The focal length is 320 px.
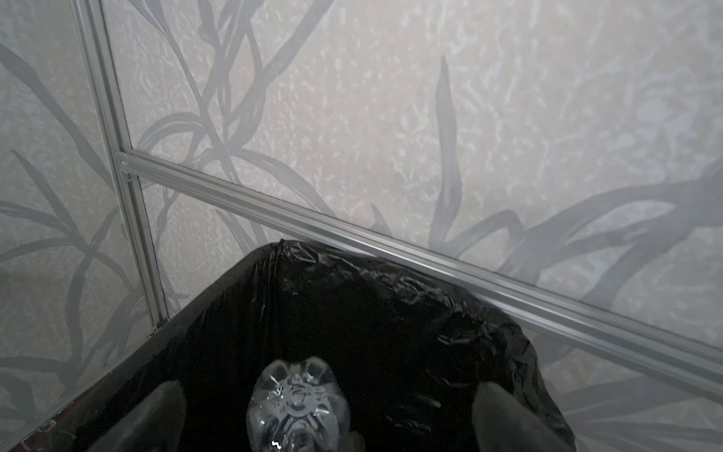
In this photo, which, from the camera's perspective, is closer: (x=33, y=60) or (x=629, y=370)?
(x=629, y=370)

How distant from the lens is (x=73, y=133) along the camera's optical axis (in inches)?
19.22

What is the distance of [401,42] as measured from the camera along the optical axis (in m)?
0.32

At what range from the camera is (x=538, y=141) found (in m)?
0.31

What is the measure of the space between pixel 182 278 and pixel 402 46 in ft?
2.04

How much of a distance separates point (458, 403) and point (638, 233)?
0.23 meters

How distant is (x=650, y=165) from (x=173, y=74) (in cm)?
58.0

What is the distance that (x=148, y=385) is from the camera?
23.6cm

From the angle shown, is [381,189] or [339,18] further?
[381,189]

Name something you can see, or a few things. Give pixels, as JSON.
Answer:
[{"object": "clear blue-label bottle", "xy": [298, 425]}]

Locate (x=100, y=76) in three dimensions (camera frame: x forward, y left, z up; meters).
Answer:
(0.484, 0.445, 0.240)

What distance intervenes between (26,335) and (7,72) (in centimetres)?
42.1

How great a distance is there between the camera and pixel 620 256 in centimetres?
32.8

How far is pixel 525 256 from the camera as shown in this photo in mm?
362

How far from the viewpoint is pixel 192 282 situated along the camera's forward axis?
65.4cm

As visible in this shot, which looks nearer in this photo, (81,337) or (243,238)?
(243,238)

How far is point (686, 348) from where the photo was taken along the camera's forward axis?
323mm

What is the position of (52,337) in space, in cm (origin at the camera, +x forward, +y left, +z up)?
(54.5, 59.5, -20.1)
